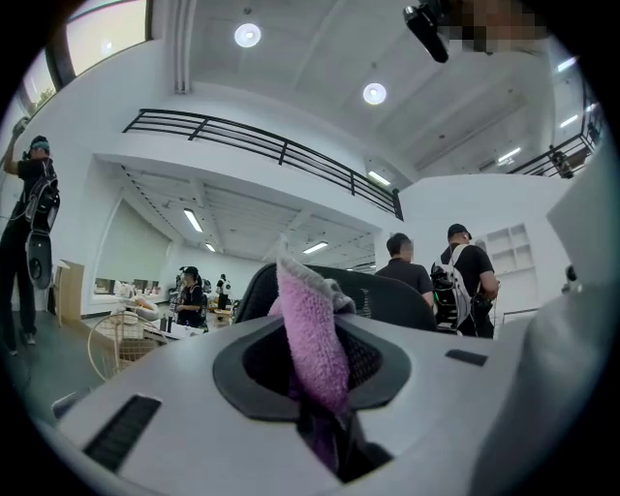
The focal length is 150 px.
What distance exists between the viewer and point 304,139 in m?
2.49

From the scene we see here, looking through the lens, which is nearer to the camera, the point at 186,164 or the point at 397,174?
the point at 186,164

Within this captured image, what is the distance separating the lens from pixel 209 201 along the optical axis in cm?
224.9

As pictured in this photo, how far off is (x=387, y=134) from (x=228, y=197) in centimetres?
440.4

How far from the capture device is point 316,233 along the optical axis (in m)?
3.29

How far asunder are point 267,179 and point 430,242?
2.84m

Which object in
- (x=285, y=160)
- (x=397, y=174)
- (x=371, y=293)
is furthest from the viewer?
(x=397, y=174)

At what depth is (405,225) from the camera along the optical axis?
2.73m

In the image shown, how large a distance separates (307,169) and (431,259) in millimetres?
2643

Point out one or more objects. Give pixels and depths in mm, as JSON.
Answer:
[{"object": "purple cloth", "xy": [311, 333], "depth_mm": 77}]

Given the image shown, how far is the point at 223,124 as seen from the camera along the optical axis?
1691 millimetres

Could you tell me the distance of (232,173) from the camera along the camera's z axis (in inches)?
56.99

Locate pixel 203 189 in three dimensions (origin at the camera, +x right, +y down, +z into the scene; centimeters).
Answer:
(-164.5, -83.2, 192.4)

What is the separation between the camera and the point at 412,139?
325.5cm

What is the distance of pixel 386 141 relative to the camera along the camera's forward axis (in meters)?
3.47

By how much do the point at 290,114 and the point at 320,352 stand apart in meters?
3.64

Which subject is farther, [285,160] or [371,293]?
[285,160]

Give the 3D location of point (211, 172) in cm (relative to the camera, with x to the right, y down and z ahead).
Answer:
(-109.2, -78.2, 136.9)
